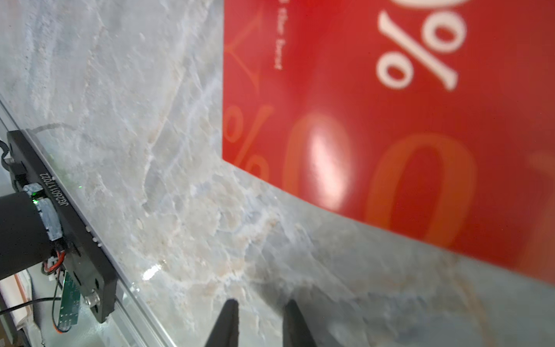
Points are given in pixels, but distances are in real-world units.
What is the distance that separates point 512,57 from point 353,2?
3.2 centimetres

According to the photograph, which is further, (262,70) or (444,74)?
(262,70)

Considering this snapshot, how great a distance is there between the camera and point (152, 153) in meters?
0.12

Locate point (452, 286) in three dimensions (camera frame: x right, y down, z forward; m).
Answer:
(0.042, 0.025, 0.066)

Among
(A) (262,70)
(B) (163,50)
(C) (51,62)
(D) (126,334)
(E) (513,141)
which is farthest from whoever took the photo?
(D) (126,334)

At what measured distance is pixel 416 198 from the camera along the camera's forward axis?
63mm

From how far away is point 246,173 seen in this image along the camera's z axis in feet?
0.31

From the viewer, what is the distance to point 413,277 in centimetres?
7.1

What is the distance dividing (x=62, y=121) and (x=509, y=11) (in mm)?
239

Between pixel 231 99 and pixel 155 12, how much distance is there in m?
0.05

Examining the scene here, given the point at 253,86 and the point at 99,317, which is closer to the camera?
the point at 253,86

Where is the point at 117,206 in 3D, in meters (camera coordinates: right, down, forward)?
(-0.103, 0.020, 0.162)

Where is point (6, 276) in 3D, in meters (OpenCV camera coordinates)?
(-0.221, 0.078, 0.203)

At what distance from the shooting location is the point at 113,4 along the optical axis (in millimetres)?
112

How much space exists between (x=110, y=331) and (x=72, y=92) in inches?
7.77

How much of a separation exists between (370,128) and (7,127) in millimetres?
390

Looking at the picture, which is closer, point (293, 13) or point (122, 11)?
point (293, 13)

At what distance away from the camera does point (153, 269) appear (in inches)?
6.11

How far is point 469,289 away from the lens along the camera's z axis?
2.54 inches

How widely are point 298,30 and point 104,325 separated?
292 millimetres

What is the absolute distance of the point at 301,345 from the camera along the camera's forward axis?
2.82 inches

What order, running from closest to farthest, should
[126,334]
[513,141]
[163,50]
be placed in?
[513,141]
[163,50]
[126,334]

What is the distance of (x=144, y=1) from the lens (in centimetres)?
10.0
